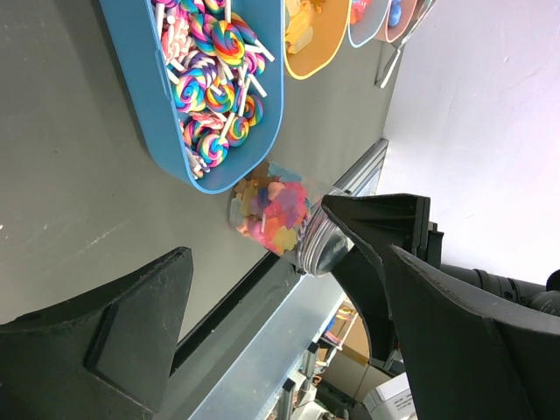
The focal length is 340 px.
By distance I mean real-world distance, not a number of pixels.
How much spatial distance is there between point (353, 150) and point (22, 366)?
59.2 centimetres

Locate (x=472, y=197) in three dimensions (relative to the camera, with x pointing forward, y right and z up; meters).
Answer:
(0.755, 0.419, 0.030)

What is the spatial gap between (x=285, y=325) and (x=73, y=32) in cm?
61.3

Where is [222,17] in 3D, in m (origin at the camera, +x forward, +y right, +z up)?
(0.213, -0.039, 0.121)

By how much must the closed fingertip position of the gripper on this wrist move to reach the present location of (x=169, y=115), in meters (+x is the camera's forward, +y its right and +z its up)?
(0.029, -0.061, 0.069)

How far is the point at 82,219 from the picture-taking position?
8.10 inches

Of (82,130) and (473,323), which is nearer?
(473,323)

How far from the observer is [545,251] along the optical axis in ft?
2.380

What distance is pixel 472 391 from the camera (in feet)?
0.250

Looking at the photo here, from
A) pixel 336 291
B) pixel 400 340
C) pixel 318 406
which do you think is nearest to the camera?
pixel 400 340

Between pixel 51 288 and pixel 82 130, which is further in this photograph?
pixel 51 288

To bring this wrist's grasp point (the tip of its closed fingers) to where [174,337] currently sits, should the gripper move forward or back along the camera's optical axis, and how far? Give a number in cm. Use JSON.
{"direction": "back", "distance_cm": 2.3}

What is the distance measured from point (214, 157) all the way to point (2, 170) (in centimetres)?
12.4

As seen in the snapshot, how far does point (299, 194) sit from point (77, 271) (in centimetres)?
18.2

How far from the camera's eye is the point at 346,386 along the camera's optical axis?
4339mm

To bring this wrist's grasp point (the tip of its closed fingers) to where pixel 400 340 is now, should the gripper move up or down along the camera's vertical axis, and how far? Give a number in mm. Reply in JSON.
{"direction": "down", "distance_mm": 29}

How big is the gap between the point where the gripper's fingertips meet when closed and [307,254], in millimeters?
156

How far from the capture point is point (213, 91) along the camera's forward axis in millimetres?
225

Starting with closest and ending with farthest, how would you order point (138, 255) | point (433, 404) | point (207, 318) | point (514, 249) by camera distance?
point (433, 404)
point (138, 255)
point (207, 318)
point (514, 249)

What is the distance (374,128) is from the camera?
0.674m

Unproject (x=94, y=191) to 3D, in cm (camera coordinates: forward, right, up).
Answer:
(20.5, -11.5, 1.2)

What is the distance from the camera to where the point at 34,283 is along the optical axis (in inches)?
7.71

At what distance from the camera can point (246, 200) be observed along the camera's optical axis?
1.065 feet

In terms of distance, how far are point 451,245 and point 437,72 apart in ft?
1.381

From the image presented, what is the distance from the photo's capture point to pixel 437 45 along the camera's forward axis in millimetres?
636

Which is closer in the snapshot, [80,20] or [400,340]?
[400,340]

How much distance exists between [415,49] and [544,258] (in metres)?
0.527
